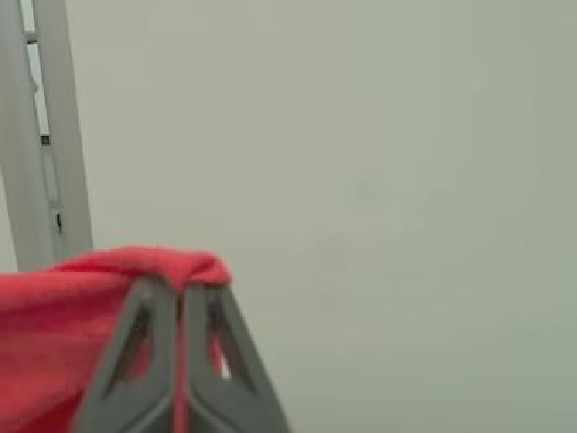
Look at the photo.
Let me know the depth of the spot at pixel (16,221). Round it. around 64 centimetres
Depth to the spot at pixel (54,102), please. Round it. around 61 centimetres
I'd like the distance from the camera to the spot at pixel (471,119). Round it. around 62 centimetres
